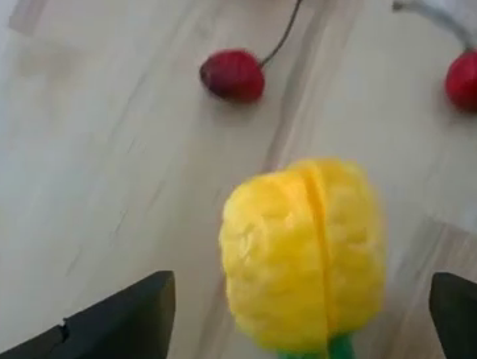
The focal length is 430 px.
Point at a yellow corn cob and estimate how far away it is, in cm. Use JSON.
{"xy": [303, 254], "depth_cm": 11.1}
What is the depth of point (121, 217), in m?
0.159
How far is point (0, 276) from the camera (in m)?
0.155
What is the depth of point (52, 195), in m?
0.161
